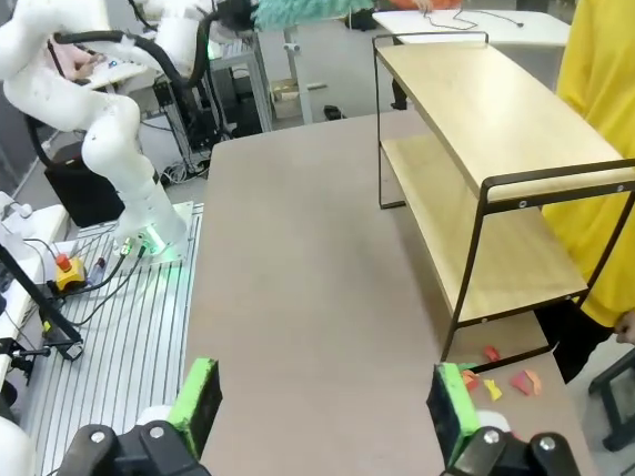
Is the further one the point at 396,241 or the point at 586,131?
the point at 396,241

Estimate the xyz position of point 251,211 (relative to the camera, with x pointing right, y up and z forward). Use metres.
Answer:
(-0.152, 0.062, 0.928)

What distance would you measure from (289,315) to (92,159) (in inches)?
20.82

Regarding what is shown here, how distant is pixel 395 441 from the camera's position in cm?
49.0

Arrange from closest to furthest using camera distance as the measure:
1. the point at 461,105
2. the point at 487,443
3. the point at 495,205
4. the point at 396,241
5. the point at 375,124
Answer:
1. the point at 487,443
2. the point at 495,205
3. the point at 461,105
4. the point at 396,241
5. the point at 375,124

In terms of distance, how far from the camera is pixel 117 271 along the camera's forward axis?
3.175 ft

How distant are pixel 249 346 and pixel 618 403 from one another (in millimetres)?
1182

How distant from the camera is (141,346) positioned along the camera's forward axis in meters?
0.79

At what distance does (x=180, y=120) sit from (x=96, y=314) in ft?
5.66

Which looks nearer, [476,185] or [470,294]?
[476,185]

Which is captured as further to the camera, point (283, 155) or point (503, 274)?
point (283, 155)

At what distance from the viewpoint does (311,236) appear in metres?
0.81

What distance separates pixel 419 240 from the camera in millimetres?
729

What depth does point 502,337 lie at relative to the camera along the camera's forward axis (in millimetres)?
548

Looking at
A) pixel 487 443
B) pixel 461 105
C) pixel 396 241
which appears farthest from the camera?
pixel 396 241

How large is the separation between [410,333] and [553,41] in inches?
65.38

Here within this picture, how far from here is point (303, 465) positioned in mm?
496

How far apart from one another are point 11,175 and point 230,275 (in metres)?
3.08

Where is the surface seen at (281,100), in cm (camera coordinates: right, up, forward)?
(-24.0, 94.6, 267.1)

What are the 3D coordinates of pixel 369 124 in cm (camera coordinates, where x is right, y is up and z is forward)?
(14.0, 30.3, 105.4)

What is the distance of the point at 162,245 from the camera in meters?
0.99

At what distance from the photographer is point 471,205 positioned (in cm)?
53.3

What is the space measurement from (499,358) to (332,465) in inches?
10.84
